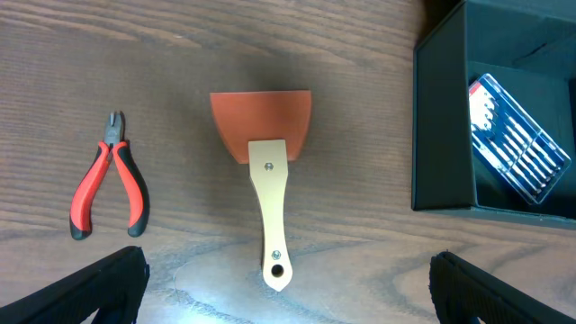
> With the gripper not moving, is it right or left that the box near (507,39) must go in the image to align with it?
left
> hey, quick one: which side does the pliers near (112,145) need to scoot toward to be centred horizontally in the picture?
right
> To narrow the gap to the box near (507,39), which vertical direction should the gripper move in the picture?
up
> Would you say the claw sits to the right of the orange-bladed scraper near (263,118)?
yes
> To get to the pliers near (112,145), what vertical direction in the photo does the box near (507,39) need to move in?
down
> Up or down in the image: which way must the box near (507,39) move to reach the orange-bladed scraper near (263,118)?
down
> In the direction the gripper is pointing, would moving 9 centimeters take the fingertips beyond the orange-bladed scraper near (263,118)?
no
